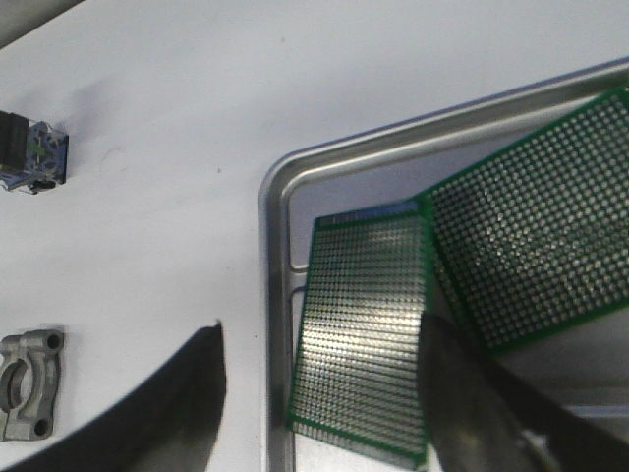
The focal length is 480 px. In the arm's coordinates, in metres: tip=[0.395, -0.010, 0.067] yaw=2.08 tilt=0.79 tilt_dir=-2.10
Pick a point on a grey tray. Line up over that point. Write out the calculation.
Grey tray: at (378, 166)
Going straight down, the gripper lands at: (395, 361)
Gap right in the picture ≈ -0.004 m
Gap up in the picture ≈ 0.073 m
Picture right, in the arm's axes = (cos(yaw), sin(yaw)) = (cos(2.08), sin(2.08)) = (-0.487, 0.873)
Picture up, in the arm's axes = (-sin(yaw), cos(yaw)) = (-0.873, -0.487)
Move = gap right * picture right + gap up * picture up = -0.004 * (-0.487, 0.873) + 0.073 * (-0.873, -0.487) = (-0.062, -0.039) m
New position = tip + move = (0.395, -0.010) + (-0.062, -0.039) = (0.333, -0.049) m
Distance to move = sqrt((-0.062)^2 + (-0.039)^2) = 0.073 m
Already lined up (within 0.02 m)? 0.073 >= 0.02, so no
